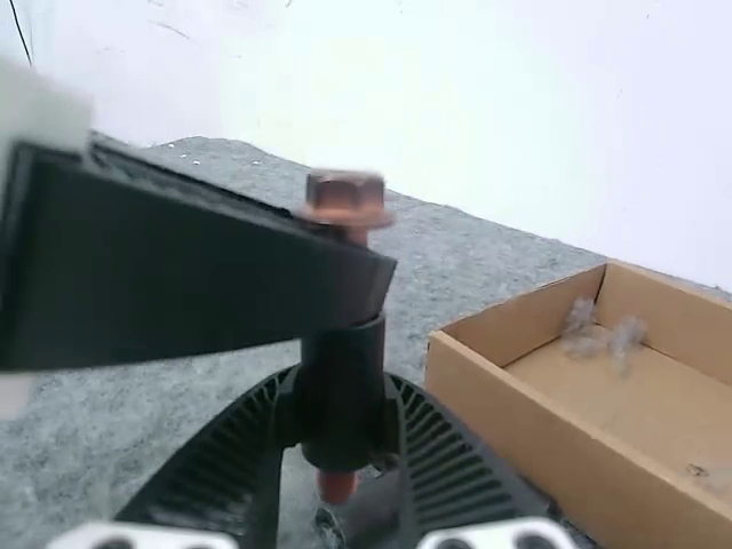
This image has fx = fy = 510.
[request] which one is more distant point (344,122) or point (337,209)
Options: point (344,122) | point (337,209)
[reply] point (344,122)
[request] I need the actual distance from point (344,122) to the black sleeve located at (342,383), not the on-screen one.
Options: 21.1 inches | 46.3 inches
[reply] 21.1 inches
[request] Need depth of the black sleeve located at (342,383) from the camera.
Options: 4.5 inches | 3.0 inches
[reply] 4.5 inches
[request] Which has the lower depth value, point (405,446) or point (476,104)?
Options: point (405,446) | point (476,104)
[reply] point (405,446)
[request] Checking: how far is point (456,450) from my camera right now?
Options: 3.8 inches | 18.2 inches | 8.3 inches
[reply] 3.8 inches
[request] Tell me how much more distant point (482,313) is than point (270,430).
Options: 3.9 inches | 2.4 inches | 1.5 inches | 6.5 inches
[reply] 6.5 inches
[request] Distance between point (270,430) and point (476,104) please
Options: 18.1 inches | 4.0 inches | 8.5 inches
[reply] 18.1 inches
